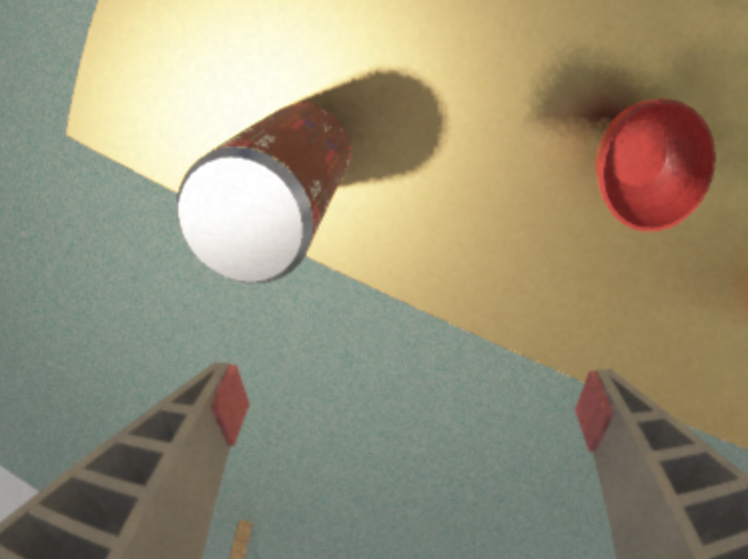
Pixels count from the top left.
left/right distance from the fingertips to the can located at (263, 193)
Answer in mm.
left: 61 millimetres
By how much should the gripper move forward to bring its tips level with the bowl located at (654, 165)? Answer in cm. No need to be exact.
21 centimetres
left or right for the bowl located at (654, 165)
right
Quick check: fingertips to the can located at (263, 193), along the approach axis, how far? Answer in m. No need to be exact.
0.09 metres
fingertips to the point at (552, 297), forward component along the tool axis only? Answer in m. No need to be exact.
0.21 metres
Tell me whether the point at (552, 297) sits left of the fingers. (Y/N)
N
